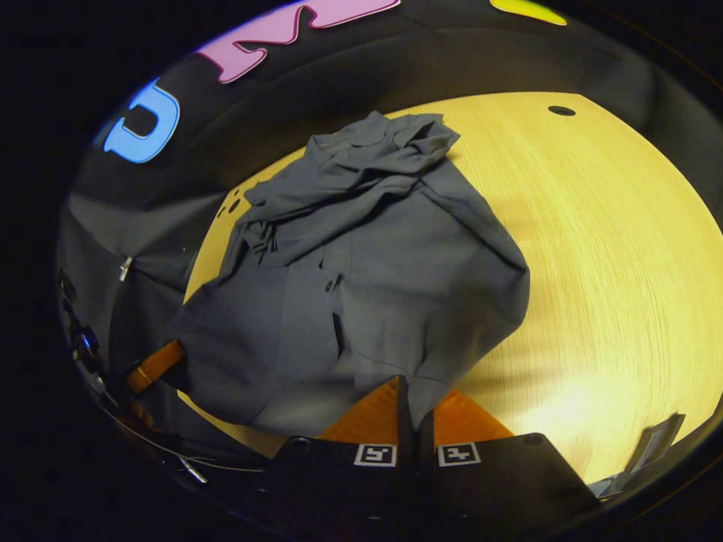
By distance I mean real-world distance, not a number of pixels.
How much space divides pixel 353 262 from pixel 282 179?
0.35 m

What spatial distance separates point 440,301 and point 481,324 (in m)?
0.04

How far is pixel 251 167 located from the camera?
0.60m

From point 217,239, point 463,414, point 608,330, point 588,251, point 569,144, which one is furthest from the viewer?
point 217,239

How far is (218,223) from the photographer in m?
0.61

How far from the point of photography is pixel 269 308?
12.47 inches

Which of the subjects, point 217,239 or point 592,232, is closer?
point 592,232

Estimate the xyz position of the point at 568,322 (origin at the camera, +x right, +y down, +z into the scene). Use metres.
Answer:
(0.167, 0.049, 0.140)

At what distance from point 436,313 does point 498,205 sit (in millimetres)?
153

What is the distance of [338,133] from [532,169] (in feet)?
1.43

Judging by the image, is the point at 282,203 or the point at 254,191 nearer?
the point at 282,203

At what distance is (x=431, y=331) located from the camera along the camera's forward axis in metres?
0.19

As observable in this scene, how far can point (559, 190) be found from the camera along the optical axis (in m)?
0.19

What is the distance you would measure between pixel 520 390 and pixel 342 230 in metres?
0.27

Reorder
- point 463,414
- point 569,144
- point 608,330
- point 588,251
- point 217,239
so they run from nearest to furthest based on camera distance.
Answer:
point 463,414
point 608,330
point 588,251
point 569,144
point 217,239

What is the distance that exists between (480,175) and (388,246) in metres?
0.16

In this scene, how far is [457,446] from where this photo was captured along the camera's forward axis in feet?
0.19

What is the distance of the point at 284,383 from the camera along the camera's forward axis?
245 mm

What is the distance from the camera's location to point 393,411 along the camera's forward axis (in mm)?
98

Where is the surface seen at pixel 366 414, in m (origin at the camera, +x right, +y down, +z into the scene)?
(-0.001, 0.078, 0.097)

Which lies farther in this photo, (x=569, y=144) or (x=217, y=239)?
(x=217, y=239)

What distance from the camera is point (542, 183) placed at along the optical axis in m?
0.21

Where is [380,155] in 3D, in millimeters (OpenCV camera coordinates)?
(18, -165, 273)
